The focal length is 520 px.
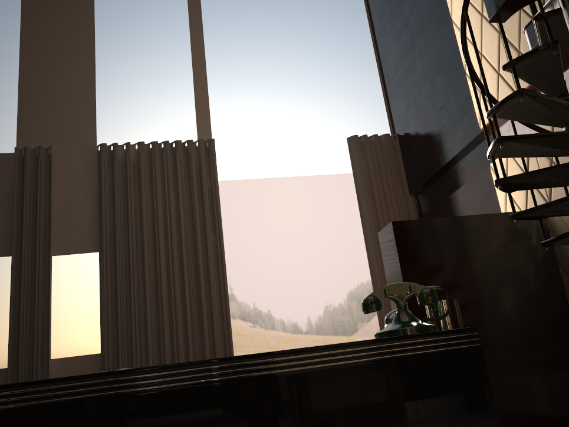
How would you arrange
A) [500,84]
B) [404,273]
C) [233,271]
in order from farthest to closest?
[233,271], [500,84], [404,273]

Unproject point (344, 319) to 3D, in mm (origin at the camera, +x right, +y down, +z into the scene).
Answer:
(747, 1320, 6493)

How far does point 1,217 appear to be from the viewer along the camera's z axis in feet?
18.5

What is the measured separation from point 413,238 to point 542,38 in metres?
1.54

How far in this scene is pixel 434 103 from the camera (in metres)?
5.56

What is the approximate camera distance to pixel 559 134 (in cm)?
280

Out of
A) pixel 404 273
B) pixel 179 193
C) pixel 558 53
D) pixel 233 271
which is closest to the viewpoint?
pixel 558 53

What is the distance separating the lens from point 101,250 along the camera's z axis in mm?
5607

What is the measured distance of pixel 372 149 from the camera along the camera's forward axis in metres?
6.52

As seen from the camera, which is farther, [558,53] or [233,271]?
[233,271]

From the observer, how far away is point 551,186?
2906mm

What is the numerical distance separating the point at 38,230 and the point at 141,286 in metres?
1.24

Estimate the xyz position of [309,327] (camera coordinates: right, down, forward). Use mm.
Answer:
(310, 1388, 6403)

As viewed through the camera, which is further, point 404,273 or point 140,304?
point 140,304

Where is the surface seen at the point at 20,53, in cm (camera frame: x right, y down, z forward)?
(-315, -191, 625)

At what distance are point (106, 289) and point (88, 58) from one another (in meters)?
2.88

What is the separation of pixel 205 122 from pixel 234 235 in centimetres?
144

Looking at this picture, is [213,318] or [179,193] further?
[179,193]

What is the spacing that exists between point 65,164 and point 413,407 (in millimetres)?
5621

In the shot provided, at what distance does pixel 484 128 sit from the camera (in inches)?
119

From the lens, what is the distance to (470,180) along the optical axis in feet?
16.3

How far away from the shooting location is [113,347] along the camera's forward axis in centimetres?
535

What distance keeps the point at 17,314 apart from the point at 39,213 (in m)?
1.06
